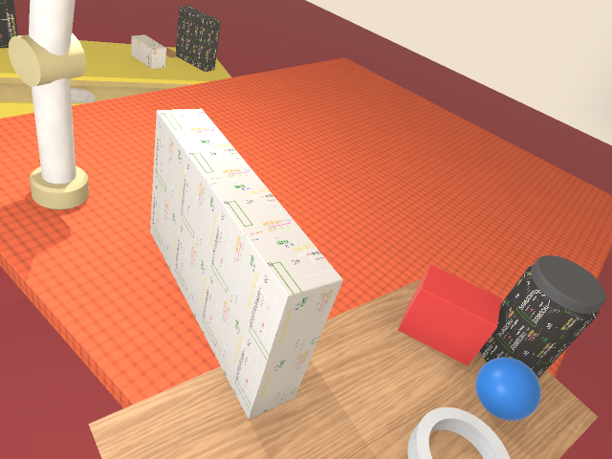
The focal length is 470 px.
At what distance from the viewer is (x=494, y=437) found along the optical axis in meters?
0.494

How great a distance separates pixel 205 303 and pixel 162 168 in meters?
0.168

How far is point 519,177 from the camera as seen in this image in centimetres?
108.1

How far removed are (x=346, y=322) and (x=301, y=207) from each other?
240 mm

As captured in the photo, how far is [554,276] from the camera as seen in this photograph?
530 mm

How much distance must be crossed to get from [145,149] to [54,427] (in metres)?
0.872

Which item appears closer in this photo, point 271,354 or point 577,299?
point 271,354

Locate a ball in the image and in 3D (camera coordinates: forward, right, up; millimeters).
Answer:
(508, 388), at (506, 218, -172)

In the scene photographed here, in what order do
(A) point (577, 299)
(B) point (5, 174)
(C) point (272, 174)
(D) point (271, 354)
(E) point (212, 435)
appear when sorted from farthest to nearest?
(C) point (272, 174) → (B) point (5, 174) → (A) point (577, 299) → (E) point (212, 435) → (D) point (271, 354)

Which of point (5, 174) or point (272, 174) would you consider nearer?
point (5, 174)

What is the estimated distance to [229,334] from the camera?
469 millimetres

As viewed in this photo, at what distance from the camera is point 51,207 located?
62.4cm

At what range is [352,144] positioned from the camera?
1000mm

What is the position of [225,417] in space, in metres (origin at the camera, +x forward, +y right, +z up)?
(0.465, -0.080, -0.186)

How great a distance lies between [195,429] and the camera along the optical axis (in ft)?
1.471

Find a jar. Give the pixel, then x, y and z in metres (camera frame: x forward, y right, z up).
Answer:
(545, 313), at (0.523, 0.268, -0.094)

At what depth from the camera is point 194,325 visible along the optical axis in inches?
21.32

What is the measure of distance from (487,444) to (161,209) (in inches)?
17.97

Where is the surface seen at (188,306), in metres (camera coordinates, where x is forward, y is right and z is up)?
(0.561, -0.140, -0.092)

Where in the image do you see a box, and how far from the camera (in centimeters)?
(238,260), 42.2 centimeters
